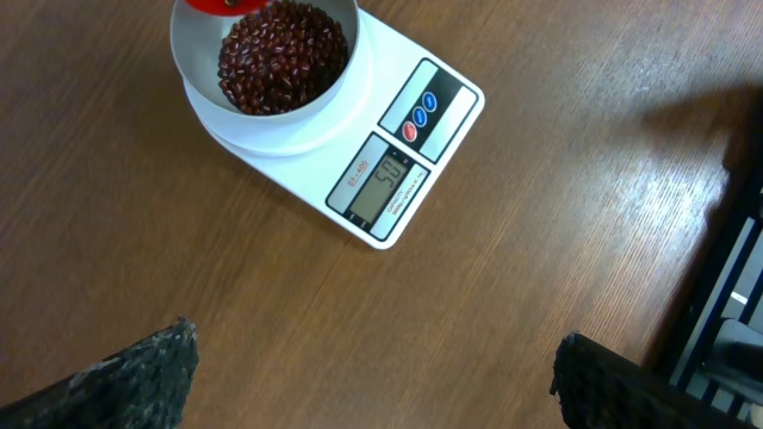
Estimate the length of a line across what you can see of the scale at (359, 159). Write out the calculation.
Real size ≈ 15.3 cm
Edge pixels: (276, 183), (382, 23)
Size in the image = √((382 - 276)² + (183 - 23)²) = 192 px
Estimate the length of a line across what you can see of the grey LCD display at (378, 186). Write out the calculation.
Real size ≈ 5.3 cm
Edge pixels: (359, 216), (397, 160)
Size in the image = √((397 - 359)² + (216 - 160)²) = 68 px
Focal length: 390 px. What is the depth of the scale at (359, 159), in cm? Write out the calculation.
Depth = focal length · real size / size in the image = 390 · 15.3 / 192 = 31.1 cm
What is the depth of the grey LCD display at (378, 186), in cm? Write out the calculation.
Depth = focal length · real size / size in the image = 390 · 5.3 / 68 = 30.4 cm
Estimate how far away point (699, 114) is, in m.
0.325
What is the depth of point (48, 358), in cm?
30.4
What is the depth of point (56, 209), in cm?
31.7
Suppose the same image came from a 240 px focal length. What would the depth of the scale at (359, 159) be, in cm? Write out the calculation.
Depth = focal length · real size / size in the image = 240 · 15.3 / 192 = 19.1 cm
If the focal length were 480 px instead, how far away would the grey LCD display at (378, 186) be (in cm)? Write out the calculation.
Depth = focal length · real size / size in the image = 480 · 5.3 / 68 = 37.4 cm
